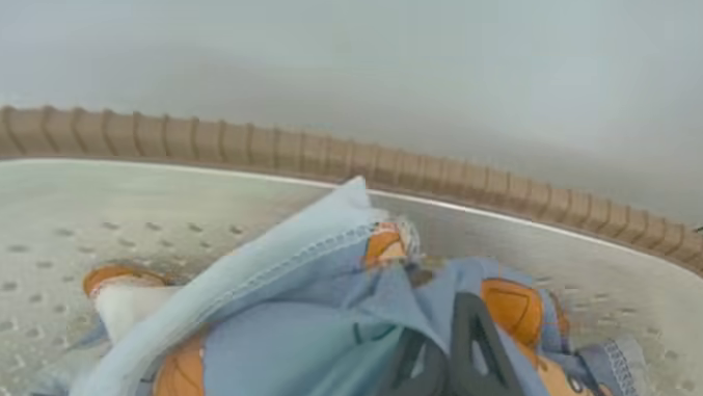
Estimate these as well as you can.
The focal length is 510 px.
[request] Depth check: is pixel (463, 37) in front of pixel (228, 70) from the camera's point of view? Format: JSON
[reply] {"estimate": true}
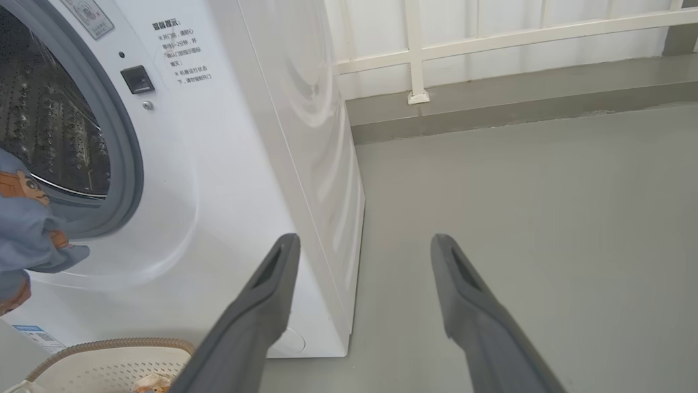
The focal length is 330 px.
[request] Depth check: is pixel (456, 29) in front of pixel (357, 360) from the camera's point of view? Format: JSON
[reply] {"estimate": false}
